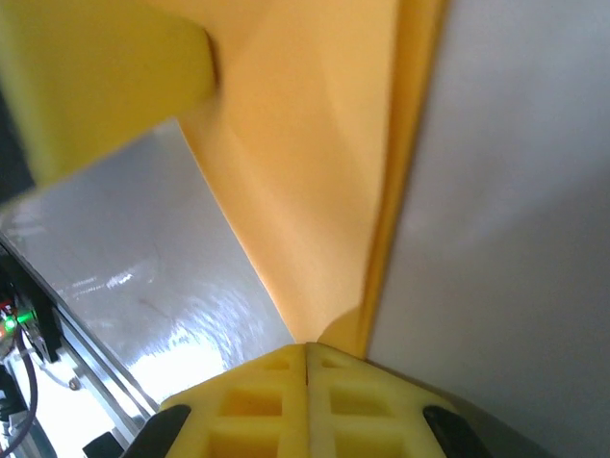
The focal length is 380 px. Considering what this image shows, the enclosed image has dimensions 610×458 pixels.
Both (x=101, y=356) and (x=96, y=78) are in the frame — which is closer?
(x=96, y=78)

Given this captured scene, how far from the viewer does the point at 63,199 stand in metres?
0.18

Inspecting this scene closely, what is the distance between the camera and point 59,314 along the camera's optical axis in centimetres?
27.1

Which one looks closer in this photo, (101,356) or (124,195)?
(124,195)

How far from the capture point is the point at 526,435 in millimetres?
64

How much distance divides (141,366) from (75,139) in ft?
0.50

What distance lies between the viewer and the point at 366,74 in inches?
2.36

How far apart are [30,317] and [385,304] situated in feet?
1.08

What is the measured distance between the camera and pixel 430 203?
2.41 inches

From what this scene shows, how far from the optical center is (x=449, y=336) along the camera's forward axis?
0.07 m

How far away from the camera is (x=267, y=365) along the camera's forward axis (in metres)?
0.08

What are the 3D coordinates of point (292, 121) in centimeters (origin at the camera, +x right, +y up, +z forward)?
(-0.2, 2.1, 7.3)

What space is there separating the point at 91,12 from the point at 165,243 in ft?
0.25

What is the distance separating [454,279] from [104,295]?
0.18m

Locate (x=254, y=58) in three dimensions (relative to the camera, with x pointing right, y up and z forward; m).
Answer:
(-0.010, 0.034, 0.074)

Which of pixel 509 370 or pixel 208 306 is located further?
pixel 208 306

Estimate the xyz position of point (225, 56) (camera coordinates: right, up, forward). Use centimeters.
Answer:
(-1.7, 3.6, 7.9)

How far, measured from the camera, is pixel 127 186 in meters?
0.13

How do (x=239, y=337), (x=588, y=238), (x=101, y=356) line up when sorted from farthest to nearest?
(x=101, y=356)
(x=239, y=337)
(x=588, y=238)

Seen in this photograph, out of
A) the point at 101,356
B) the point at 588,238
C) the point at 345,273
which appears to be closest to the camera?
the point at 588,238

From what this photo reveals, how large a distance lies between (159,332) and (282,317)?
0.268 feet

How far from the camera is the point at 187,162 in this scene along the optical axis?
0.335ft

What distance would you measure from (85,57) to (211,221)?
0.168 feet
